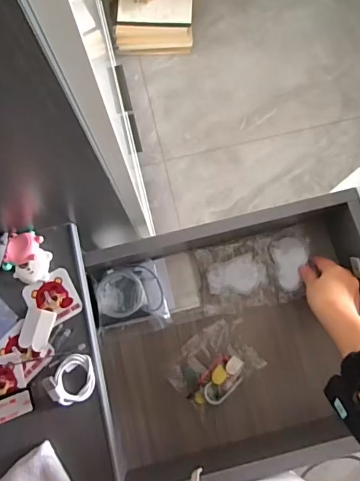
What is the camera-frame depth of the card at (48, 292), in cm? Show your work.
Edge pixels: (26, 307), (72, 282)
Physical size parallel to the image plane ≈ 6.1 cm
Size in the image = √((72 - 26)² + (307 - 282)²) = 52 px
Focal length ≈ 420 px
Distance from the camera = focal length × physical size / size in the image = 420 × 6.1 / 52 = 49.3 cm
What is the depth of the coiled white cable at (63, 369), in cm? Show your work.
Edge pixels: (42, 380), (95, 380)
Physical size parallel to the image plane ≈ 5.8 cm
Size in the image = 95 - 42 = 53 px
Distance from the camera = focal length × physical size / size in the image = 420 × 5.8 / 53 = 46.0 cm
